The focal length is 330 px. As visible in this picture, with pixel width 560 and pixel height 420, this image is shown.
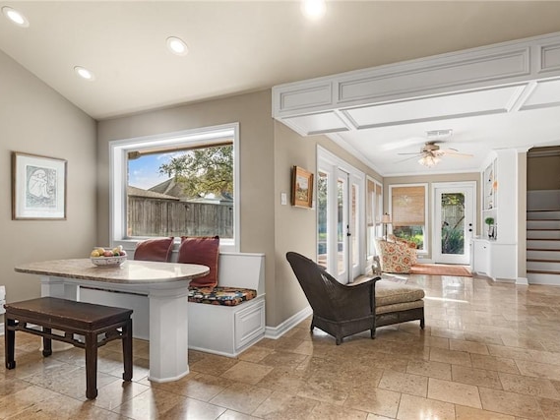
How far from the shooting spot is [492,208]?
22.3 feet

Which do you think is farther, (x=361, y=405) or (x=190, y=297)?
(x=190, y=297)

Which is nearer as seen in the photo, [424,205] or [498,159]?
[498,159]

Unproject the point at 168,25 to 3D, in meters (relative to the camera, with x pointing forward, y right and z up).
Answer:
(2.66, -0.88, 1.47)

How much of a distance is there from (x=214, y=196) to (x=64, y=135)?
6.45 feet

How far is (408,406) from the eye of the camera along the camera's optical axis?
2.07 m

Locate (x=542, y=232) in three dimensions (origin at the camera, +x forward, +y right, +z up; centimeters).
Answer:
(673, 544, -47)

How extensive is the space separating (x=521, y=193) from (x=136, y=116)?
20.8 ft

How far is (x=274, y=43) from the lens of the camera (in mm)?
2719

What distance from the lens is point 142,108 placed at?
13.0ft

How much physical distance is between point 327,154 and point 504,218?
3686mm

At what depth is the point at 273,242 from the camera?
10.8 feet

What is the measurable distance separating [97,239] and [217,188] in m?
1.88

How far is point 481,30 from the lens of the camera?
235cm

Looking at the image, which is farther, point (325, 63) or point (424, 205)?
point (424, 205)

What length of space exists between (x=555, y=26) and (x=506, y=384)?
2539 millimetres

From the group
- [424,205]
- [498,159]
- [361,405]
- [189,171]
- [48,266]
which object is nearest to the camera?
[361,405]

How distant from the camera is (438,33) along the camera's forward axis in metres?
2.42

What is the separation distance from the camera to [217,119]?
357 cm

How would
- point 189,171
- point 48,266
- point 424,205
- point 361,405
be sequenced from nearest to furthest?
point 361,405, point 48,266, point 189,171, point 424,205

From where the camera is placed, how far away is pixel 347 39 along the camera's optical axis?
2.58m

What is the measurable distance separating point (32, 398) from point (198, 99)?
2897 mm

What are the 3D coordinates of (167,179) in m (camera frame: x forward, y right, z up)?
(4.25, -1.42, 0.39)
